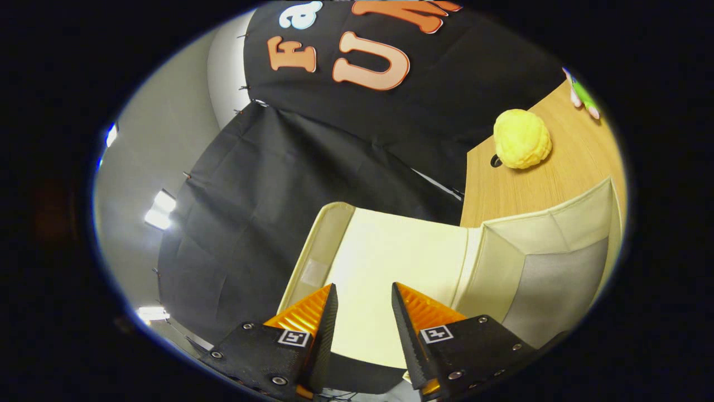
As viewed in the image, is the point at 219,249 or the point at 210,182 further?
the point at 210,182

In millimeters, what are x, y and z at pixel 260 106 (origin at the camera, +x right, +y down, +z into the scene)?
(-727, -828, 959)

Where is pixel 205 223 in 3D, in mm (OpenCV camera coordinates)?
(-869, 97, 734)

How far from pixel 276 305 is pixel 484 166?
106.7 cm

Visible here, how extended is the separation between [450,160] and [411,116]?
0.31 metres

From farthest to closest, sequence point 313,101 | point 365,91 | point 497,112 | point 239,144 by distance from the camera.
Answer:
point 239,144, point 313,101, point 365,91, point 497,112

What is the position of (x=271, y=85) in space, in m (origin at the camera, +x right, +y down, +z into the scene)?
(-0.547, -0.846, 0.752)

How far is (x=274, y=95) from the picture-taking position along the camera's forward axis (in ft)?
2.75

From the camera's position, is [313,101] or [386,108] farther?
[313,101]

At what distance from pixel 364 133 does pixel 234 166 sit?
785 millimetres

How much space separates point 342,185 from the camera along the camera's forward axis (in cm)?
84.3

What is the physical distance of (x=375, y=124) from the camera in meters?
0.81

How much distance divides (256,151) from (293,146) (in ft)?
0.83

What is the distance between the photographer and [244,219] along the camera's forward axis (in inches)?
30.67

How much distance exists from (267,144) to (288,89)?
0.40 metres

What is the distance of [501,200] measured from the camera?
0.37m

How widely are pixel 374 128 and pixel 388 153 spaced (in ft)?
0.56

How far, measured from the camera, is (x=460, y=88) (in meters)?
0.43

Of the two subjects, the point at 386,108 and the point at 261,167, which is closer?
the point at 386,108

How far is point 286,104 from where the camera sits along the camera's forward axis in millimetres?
893

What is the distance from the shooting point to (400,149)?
90.2 cm

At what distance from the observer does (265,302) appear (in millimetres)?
675

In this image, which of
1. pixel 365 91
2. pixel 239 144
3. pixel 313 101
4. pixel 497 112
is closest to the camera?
pixel 497 112
